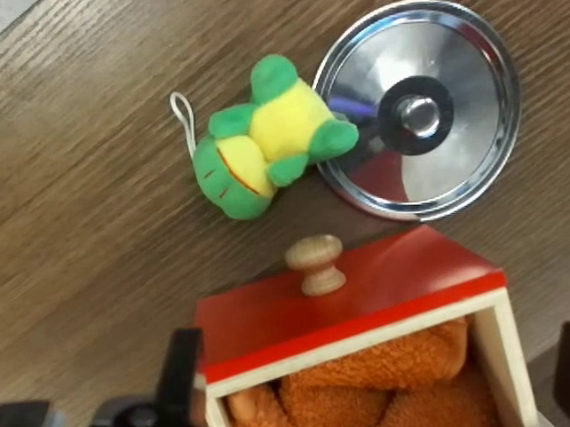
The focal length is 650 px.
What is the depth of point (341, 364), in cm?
25.3
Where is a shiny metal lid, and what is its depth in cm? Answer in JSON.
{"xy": [417, 75], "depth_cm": 28.6}
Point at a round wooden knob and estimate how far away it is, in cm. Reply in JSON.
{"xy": [311, 256], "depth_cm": 26.8}
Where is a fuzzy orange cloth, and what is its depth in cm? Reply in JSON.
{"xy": [417, 359], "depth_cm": 25.2}
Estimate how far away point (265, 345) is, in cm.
23.0
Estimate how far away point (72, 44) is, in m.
0.276
